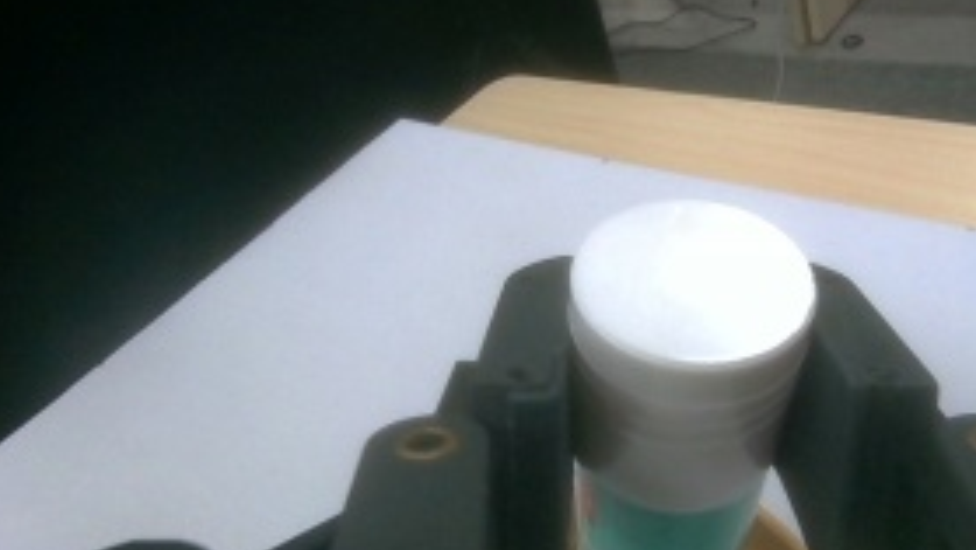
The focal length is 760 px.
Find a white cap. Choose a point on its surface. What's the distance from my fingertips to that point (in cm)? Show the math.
Where the fingertips would meet: at (664, 310), depth ≈ 11.2 cm
White cap: at (690, 275), depth ≈ 8.7 cm
Ahead = object depth - fingertip depth = 8.7 - 11.2 = -2.5 cm
Right of the fingertips ≈ 0.1 cm
Down from the fingertips ≈ -0.6 cm
Distance = √(ahead² + right² + down²) = √((-2.5)² + 0.1² + (-0.6)²) = 2.6 cm
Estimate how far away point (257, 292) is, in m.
0.44
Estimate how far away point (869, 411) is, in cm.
7.3
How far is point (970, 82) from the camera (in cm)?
154.4
